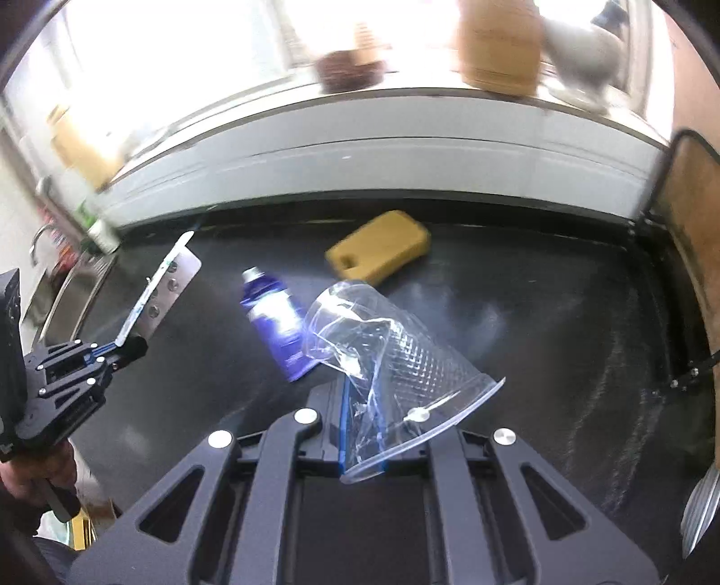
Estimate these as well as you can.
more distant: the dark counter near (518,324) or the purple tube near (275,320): purple tube
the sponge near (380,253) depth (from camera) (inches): 11.6
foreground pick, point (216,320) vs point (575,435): point (575,435)
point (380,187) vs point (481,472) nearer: point (481,472)
